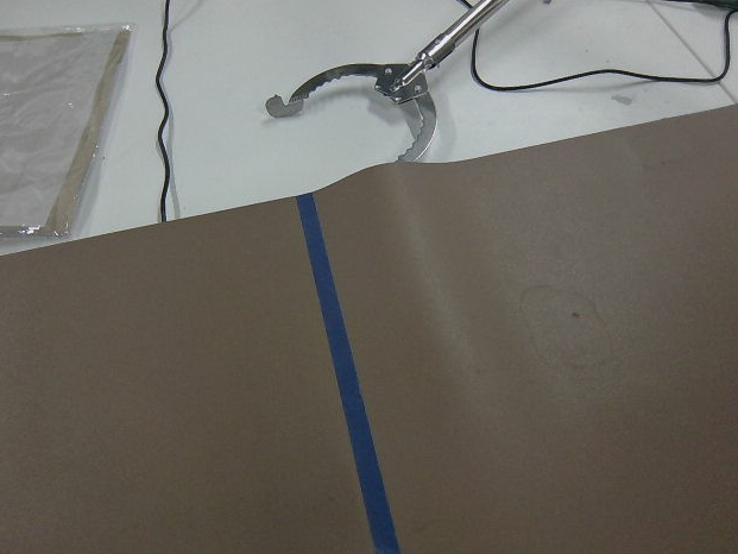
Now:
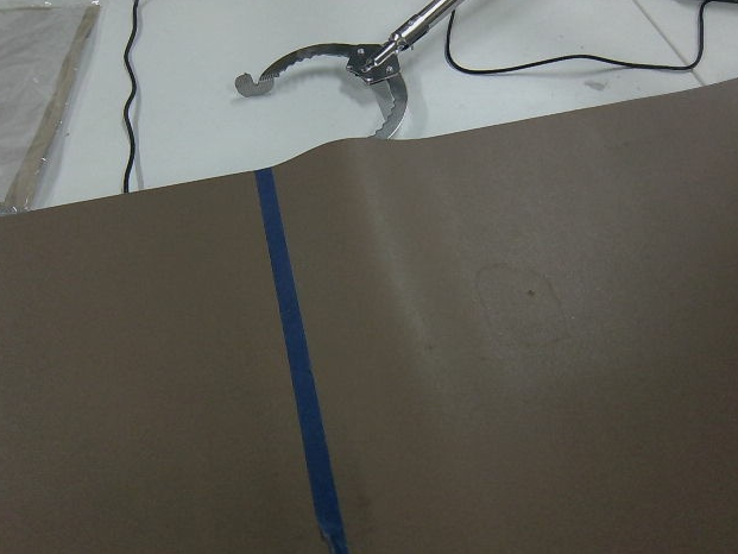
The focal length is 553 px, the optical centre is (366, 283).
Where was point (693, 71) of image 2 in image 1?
[721, 84]
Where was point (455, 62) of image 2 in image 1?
[482, 79]
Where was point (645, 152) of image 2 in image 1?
[683, 171]
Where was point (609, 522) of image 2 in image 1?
[664, 546]
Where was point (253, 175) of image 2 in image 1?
[295, 201]
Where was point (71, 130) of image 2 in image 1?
[107, 154]
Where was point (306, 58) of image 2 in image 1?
[334, 79]
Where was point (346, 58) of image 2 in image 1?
[374, 78]
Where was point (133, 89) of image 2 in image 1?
[166, 113]
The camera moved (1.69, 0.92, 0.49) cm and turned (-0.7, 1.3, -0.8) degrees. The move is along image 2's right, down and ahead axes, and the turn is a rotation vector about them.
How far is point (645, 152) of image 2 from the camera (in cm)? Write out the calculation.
Same point in image 1: (683, 171)
Lens distortion: small
Corrected for the turn = (683, 171) rotated by (0.7, -1.3, 0.8) degrees = (669, 170)
Parallax in x = 669 - 645 = 24 px
Pixels from centre = 669 - 366 = 303 px
Depth = (focal length * move right - pixels from centre * move ahead) / parallax = (553 * 1.69 - 303 * 0.49) / 24 = (934.57 - 148.47) / 24 = 786.1 / 24 = 32.8 cm
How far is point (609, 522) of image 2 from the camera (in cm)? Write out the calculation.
Same point in image 1: (664, 546)
Lens distortion: small
Corrected for the turn = (664, 546) rotated by (0.7, -1.3, 0.8) degrees = (643, 539)
Parallax in x = 643 - 609 = 34 px
Pixels from centre = 643 - 366 = 277 px
Depth = (focal length * move right - pixels from centre * move ahead) / parallax = (553 * 1.69 - 277 * 0.49) / 34 = (934.57 - 135.73) / 34 = 798.84 / 34 = 23.5 cm
